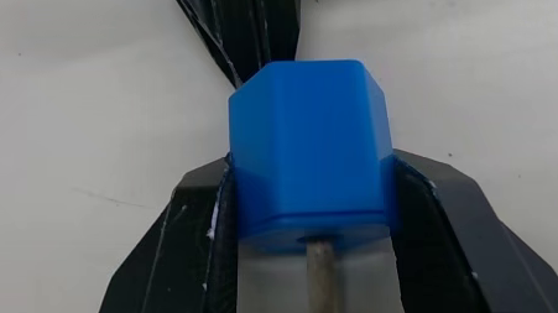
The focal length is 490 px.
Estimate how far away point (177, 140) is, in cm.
11.1
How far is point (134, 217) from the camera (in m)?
0.10
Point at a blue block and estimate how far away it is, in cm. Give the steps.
Location: (309, 137)
Edges: (232, 160), (393, 151)
Size in pixels = √((393 - 232)² + (160 - 151)²) = 161 px
Real size ≈ 3.0 cm
Depth = focal length × real size / size in pixels = 490 × 3.0 / 161 = 9.1 cm
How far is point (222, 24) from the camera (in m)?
0.10
